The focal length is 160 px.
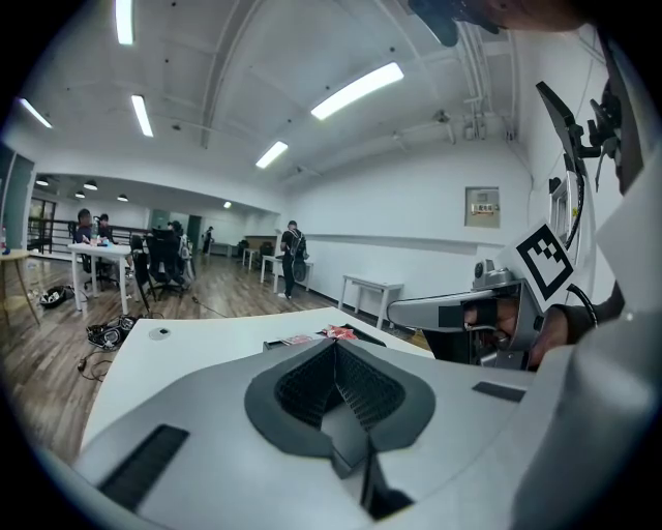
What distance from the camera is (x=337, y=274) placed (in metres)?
3.24

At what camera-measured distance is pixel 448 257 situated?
6.124 feet

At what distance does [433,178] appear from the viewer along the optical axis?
1.94 meters

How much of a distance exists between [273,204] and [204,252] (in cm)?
301.2

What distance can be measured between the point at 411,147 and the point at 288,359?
3193 mm

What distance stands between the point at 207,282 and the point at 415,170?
4527mm

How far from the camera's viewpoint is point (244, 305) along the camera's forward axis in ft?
7.50

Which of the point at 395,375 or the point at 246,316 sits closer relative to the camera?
the point at 395,375

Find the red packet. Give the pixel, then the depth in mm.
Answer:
(339, 332), 347 mm

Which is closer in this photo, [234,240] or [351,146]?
[351,146]

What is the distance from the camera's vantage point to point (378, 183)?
8.533ft

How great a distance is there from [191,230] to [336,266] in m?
4.91

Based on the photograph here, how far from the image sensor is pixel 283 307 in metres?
2.56

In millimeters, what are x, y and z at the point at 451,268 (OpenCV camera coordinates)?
(1596, 72, 1829)

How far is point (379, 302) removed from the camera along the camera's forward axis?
2.56m

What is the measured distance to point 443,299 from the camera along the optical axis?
0.401 feet

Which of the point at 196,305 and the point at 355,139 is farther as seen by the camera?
the point at 355,139

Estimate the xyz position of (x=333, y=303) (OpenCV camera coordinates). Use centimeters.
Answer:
(0.5, 84.7, 320.6)
